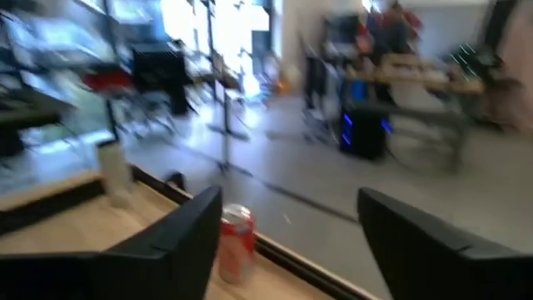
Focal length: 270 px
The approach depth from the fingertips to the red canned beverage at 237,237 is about 23.7 centimetres.
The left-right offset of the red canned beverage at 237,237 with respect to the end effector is 6.2 centimetres to the left.
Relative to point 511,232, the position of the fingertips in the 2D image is higher.
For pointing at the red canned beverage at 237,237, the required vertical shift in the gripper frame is down.
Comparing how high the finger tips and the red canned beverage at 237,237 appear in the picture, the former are higher.
